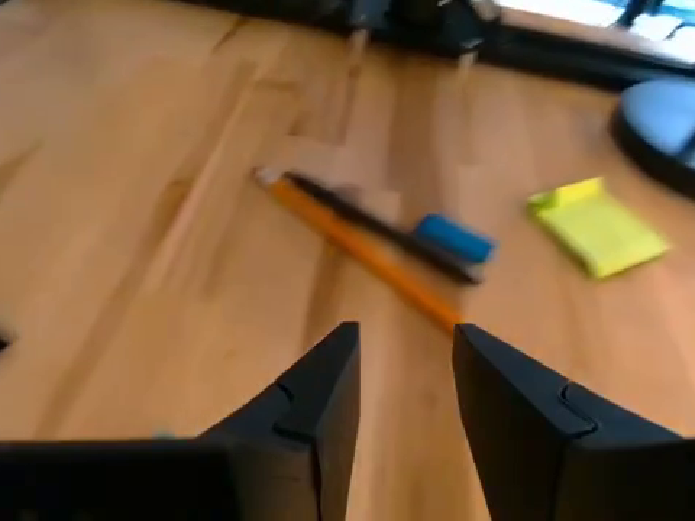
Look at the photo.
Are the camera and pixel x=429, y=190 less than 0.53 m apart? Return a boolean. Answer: True
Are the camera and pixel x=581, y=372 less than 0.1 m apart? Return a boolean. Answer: False
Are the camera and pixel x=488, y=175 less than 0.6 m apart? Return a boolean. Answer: True
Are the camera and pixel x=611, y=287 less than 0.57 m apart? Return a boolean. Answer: True
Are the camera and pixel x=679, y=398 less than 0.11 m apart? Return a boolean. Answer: False
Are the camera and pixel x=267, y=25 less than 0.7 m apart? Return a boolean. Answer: True
